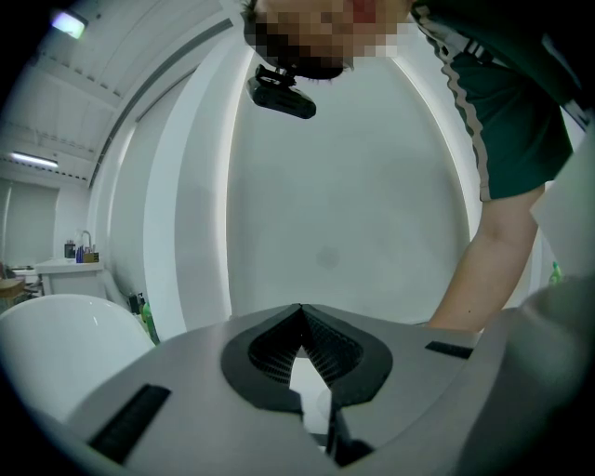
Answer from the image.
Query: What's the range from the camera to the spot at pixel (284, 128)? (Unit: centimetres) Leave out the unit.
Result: 39.3
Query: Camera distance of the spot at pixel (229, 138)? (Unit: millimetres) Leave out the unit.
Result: 426
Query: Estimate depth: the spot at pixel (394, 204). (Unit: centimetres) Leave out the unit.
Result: 32.0
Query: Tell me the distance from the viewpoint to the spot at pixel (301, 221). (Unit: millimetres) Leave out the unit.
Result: 381
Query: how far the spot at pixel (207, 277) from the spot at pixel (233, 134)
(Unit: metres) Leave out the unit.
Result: 0.517
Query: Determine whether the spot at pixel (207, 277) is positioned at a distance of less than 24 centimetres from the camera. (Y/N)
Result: N
